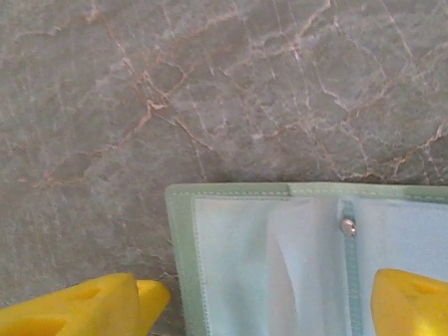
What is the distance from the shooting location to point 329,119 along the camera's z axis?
0.456 ft

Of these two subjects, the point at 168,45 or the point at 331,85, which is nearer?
the point at 331,85

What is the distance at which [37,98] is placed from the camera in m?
0.27

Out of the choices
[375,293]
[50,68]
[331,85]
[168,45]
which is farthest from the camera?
[50,68]

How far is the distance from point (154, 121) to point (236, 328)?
0.11m

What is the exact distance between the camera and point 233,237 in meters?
0.16

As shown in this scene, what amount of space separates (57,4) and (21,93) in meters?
0.08

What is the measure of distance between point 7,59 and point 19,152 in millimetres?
70

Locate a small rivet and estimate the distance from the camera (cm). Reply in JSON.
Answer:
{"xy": [347, 226], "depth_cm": 14.1}

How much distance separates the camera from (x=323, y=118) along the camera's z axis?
14.1cm

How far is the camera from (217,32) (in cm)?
16.3

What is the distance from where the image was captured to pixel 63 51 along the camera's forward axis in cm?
24.2

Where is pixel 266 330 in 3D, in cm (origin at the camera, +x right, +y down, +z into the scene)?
(1.8, 6.8, 16.7)

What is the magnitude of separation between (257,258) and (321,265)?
27 mm

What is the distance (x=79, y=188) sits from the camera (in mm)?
259

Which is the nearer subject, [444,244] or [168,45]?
[444,244]

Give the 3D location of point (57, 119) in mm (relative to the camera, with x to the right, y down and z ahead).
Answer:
(-109, -32, 261)

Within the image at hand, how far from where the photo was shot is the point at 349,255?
14.2 cm
